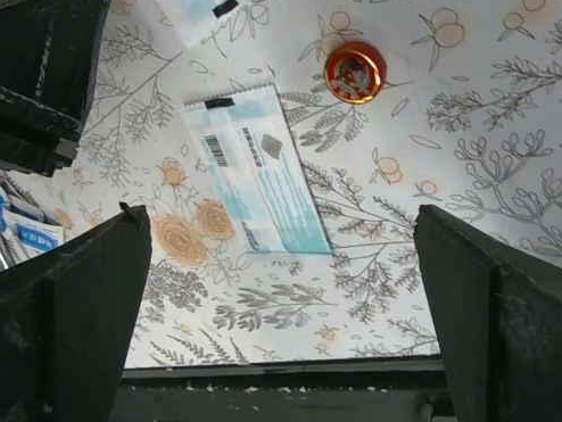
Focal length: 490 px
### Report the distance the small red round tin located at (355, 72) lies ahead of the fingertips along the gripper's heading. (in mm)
74 mm

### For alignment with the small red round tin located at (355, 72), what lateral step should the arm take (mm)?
Right by 29 mm

